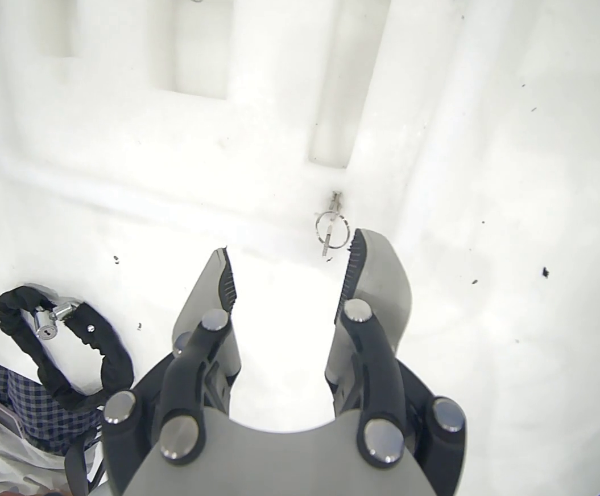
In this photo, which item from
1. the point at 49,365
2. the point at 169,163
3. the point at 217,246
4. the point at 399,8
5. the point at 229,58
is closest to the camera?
the point at 399,8

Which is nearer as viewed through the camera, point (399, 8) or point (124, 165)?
point (399, 8)

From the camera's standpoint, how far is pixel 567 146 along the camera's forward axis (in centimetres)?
14.1

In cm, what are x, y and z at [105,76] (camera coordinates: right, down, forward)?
(-11.2, -9.9, 14.7)

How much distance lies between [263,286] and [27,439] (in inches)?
32.82

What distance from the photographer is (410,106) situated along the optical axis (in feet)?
0.40

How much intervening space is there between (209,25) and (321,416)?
328 millimetres

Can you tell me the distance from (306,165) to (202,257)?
0.13 meters

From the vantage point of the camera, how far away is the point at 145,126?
153 mm

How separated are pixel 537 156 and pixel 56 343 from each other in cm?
53.7

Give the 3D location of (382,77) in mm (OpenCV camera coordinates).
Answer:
(36, -76, 120)

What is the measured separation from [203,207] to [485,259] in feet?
0.60

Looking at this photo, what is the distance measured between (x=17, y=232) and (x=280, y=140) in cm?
32.1

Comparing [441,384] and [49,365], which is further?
[49,365]

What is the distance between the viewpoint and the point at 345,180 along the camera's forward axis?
0.467 feet

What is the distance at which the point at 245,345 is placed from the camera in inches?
10.14

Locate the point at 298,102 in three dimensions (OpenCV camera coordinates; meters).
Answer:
(-0.001, -0.072, 0.133)

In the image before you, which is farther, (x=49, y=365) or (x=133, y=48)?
(x=49, y=365)

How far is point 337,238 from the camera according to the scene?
15.0cm

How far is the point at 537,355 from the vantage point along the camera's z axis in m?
0.20

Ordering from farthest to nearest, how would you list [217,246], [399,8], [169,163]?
[217,246]
[169,163]
[399,8]

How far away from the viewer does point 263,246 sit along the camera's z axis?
0.21m

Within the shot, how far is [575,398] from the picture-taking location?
0.20 metres
